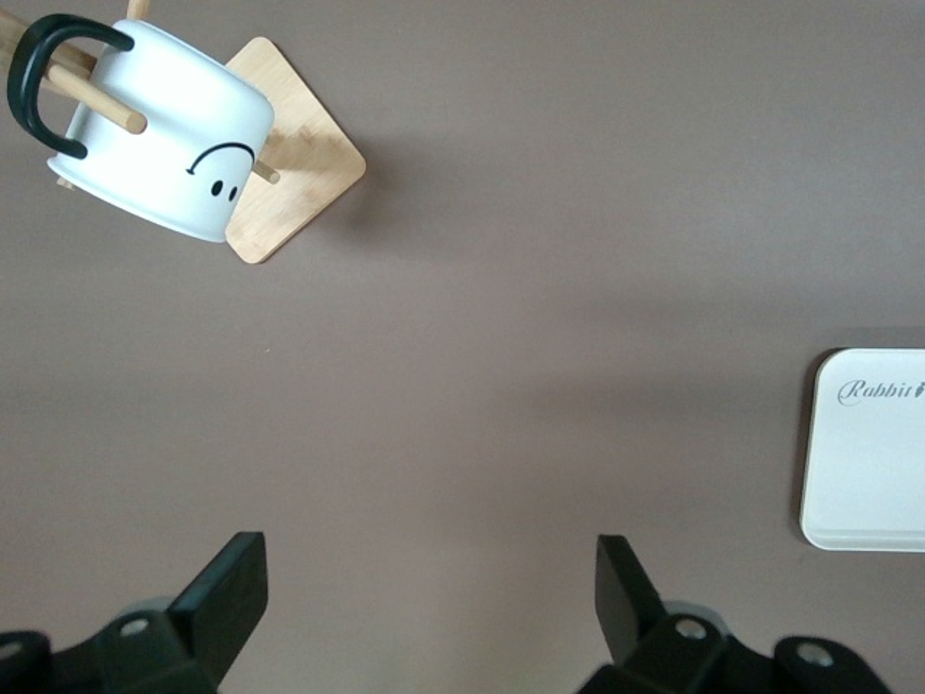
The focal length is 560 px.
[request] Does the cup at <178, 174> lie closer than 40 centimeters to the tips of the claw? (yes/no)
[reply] Yes.
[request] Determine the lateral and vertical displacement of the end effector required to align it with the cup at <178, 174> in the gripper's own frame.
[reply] Left by 13.9 centimeters / up by 14.3 centimeters.
